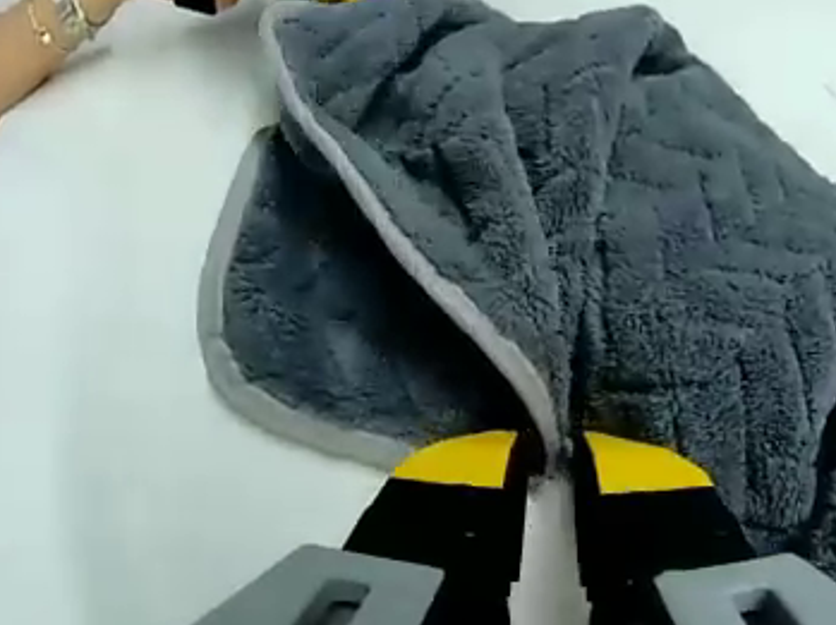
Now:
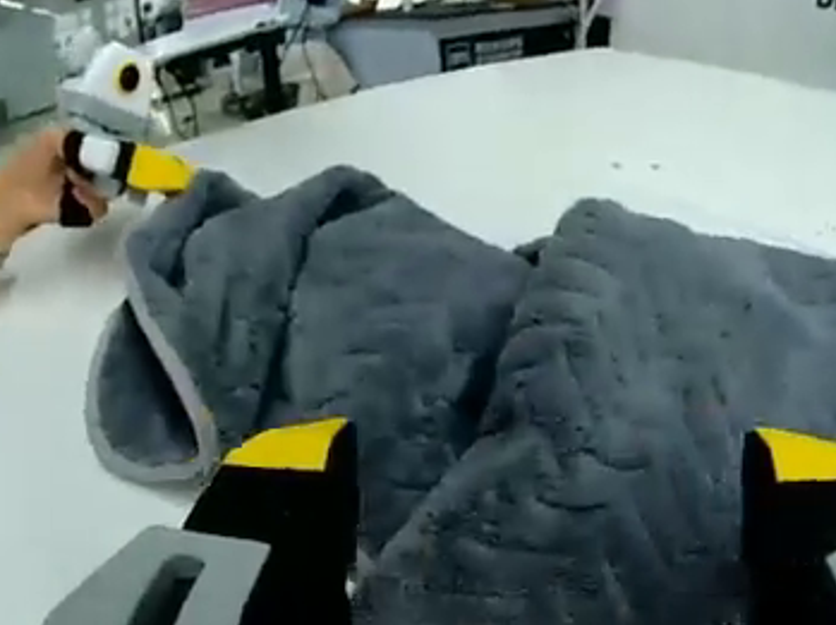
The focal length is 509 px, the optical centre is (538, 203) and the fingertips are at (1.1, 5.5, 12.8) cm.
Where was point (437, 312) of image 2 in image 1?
[813, 271]
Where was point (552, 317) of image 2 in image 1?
out of view
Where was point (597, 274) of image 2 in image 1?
out of view
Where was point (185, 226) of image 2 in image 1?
[406, 35]
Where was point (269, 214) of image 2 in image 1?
[560, 53]
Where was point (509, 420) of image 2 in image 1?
out of view
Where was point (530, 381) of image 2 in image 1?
out of view
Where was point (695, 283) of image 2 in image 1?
out of view
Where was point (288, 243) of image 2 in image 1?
[601, 105]
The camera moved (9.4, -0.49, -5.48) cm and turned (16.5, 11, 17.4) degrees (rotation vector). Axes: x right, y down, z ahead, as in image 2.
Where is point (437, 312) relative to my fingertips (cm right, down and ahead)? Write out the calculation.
Same point in image 1: (813, 271)
Lens distortion: too large to triangulate
Depth by eye ≈ 17.9 cm
Right of the camera ≈ -3.7 cm
Down from the camera ≈ 4.0 cm
Offset = (right, down, depth) - fingertips = (-3.7, 4.0, 17.9) - (1.1, 5.5, 12.8) = (-4.8, -1.5, 5.1) cm
Between the fingers? no
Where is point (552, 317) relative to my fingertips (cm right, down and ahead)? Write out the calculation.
Same point in image 1: out of view, so can't triangulate
Depth by eye ≈ 16.3 cm
Right of the camera = (x - centre x) · depth / focal length = (552 - 538) · 16.3 / 509 = 0.4 cm
Down from the camera = (y - centre y) · depth / focal length = (317 - 203) · 16.3 / 509 = 3.7 cm
Offset = (right, down, depth) - fingertips = (0.4, 3.7, 16.3) - (1.1, 5.5, 12.8) = (-0.7, -1.8, 3.5) cm
Between the fingers? no
